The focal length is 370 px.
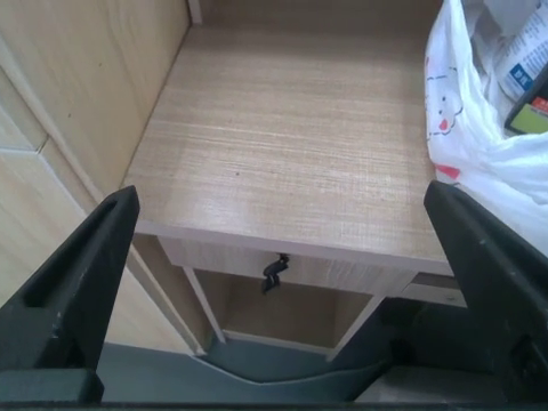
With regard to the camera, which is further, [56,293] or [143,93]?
[143,93]

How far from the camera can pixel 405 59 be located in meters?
0.46

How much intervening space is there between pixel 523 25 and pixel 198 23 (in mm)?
389

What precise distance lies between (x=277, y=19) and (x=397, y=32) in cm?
15.6

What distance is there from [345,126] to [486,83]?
16.9 centimetres

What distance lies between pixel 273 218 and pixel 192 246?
0.343ft

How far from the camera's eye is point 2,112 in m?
0.21

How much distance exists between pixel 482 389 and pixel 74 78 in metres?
0.98

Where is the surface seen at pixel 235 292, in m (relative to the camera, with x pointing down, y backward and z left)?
(0.202, -0.846, 0.093)

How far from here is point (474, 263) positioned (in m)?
0.10

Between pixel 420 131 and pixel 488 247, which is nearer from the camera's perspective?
pixel 488 247

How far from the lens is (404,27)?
49.5 centimetres

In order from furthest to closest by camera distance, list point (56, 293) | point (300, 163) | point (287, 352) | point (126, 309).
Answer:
point (287, 352), point (126, 309), point (300, 163), point (56, 293)

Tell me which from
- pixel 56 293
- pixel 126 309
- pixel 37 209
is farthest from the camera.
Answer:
pixel 126 309

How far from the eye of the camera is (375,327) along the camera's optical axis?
0.93 metres

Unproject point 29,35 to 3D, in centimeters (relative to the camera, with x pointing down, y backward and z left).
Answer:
(-10.1, -20.8, 14.7)

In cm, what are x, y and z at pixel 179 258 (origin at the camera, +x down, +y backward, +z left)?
(6.3, -42.6, 11.3)

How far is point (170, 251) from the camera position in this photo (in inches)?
16.24

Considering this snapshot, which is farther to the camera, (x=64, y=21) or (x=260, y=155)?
(x=260, y=155)

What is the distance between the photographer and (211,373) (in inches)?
33.86

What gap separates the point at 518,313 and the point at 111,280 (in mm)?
100

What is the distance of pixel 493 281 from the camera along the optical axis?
0.10 metres

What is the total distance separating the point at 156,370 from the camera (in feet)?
2.81
